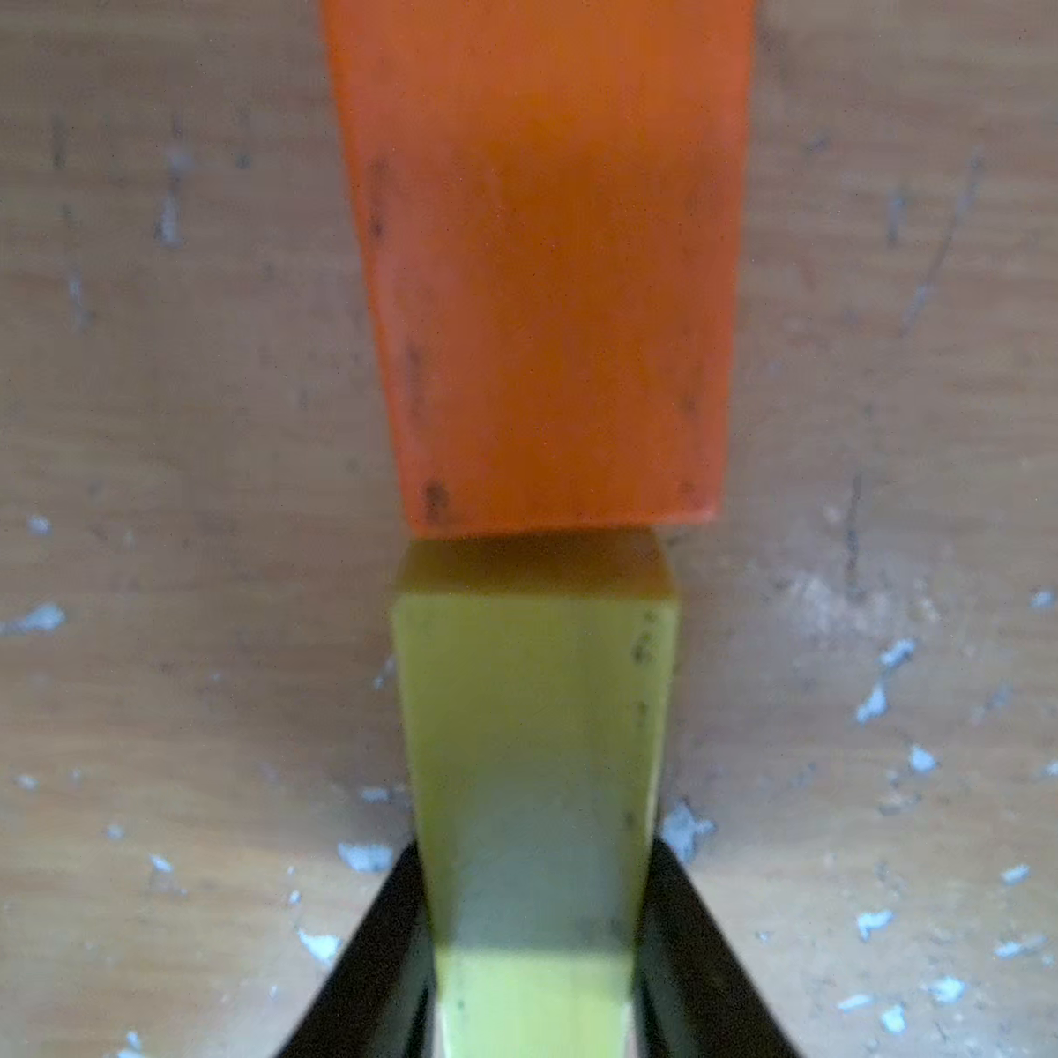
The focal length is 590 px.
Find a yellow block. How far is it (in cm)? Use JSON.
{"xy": [519, 960], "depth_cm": 8.3}
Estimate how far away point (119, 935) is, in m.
0.103
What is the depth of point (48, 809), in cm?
8.9
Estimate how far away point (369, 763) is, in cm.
8.5
